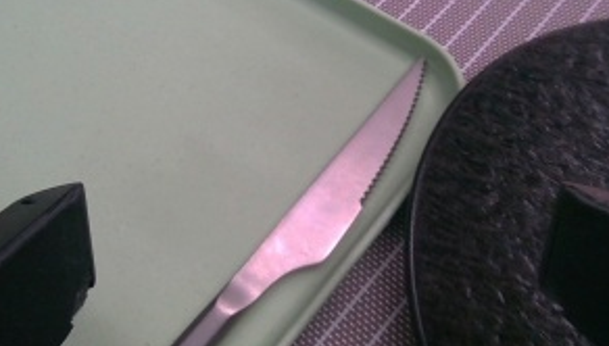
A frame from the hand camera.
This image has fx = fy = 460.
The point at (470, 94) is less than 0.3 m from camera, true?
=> Yes.
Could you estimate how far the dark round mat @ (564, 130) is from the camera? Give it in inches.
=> 6.7 in.
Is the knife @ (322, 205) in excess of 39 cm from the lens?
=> No.
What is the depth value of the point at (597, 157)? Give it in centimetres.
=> 16.9 cm.
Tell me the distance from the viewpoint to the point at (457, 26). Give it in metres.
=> 0.212 m.
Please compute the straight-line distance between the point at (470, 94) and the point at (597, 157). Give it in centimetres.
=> 5.1 cm.
